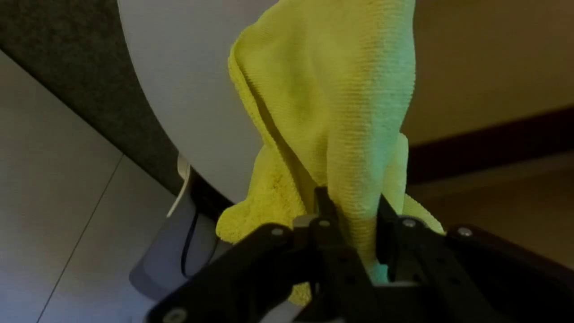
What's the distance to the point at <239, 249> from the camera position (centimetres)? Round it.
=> roughly 11 cm
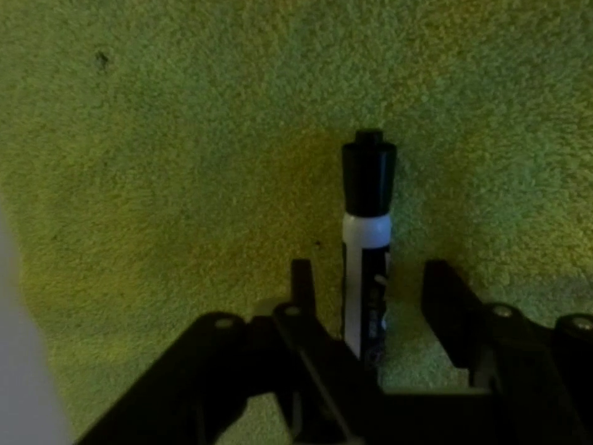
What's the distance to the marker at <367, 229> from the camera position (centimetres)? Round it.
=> roughly 16 cm
